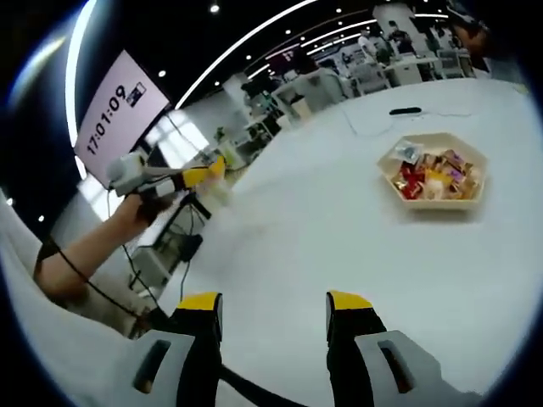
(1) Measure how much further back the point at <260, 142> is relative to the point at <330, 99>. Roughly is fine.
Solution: Approximately 2.55 meters.
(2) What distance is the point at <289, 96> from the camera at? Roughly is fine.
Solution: Approximately 1.14 meters.
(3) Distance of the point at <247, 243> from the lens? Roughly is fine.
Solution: Approximately 0.37 meters.
